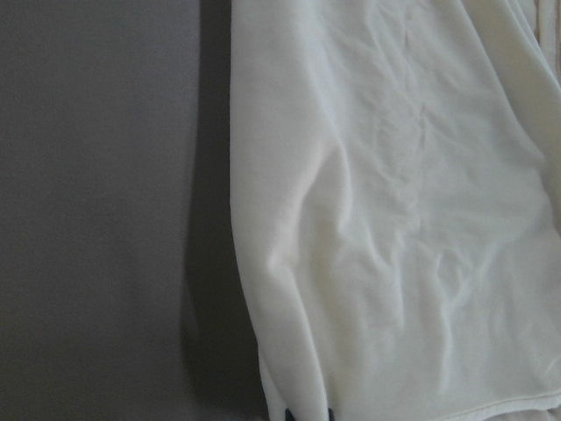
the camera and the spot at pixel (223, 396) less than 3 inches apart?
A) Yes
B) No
B
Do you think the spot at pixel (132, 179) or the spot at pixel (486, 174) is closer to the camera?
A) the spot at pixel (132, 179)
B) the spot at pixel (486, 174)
A
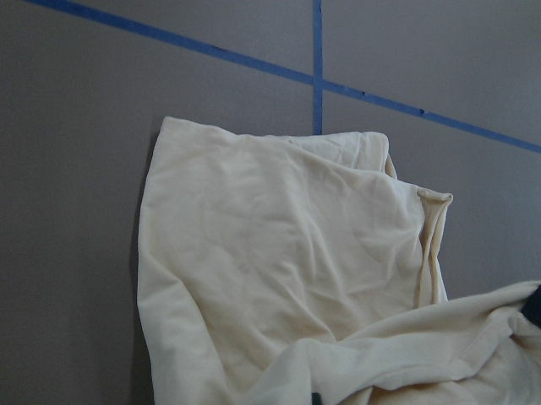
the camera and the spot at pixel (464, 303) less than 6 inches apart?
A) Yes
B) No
B
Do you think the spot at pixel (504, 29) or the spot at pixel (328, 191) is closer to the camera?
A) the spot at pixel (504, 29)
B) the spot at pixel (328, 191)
B
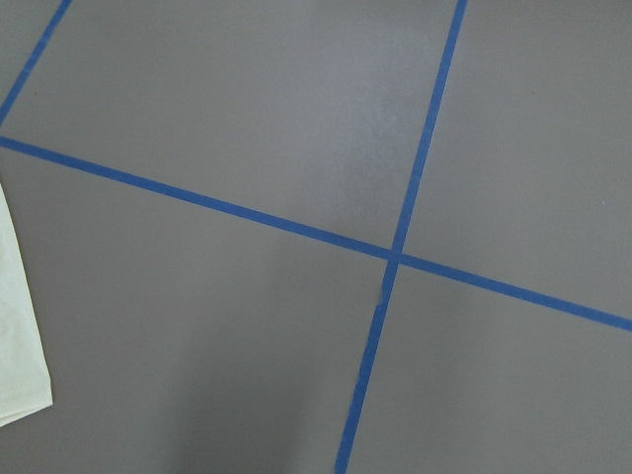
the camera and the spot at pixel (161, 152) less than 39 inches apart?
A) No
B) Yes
B
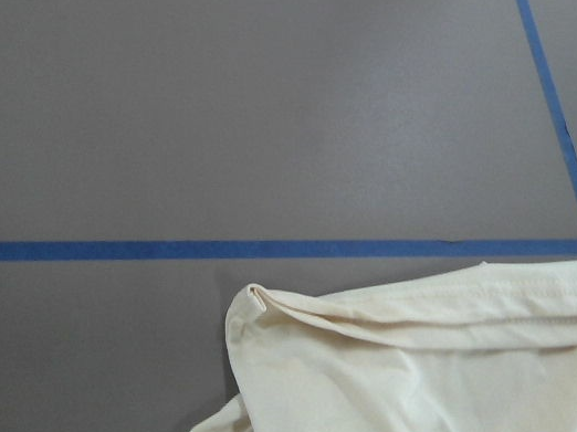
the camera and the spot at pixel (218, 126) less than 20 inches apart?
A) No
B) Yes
B
